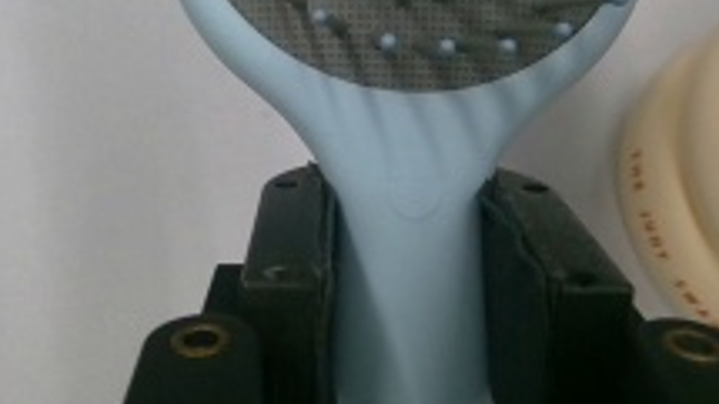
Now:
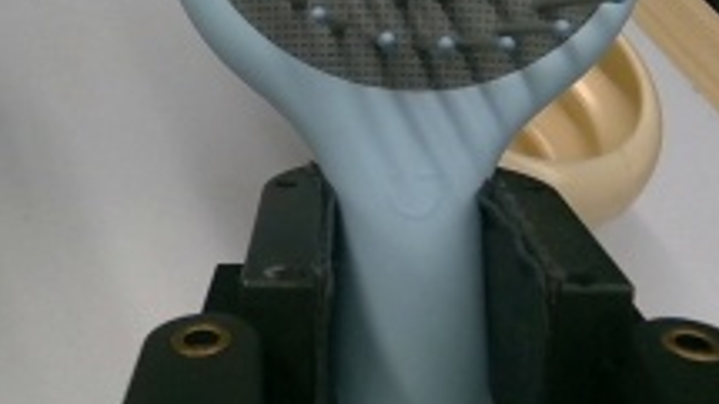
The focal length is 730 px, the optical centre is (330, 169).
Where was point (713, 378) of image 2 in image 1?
on the gripper
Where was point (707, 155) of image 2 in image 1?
out of view
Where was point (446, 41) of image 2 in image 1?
moved
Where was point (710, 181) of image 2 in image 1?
out of view
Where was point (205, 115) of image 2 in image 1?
hidden
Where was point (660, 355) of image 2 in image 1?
on the gripper
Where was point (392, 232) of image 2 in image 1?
moved
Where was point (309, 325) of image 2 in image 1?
on the gripper
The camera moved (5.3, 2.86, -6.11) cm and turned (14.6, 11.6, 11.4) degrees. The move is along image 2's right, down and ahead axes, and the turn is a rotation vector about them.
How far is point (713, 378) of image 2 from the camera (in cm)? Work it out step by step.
Same point in image 1: it moves with the camera, so can't triangulate
Depth by eye ≈ 6.2 cm
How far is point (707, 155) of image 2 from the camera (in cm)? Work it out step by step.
Same point in image 1: out of view, so can't triangulate
Depth by eye ≈ 35.6 cm
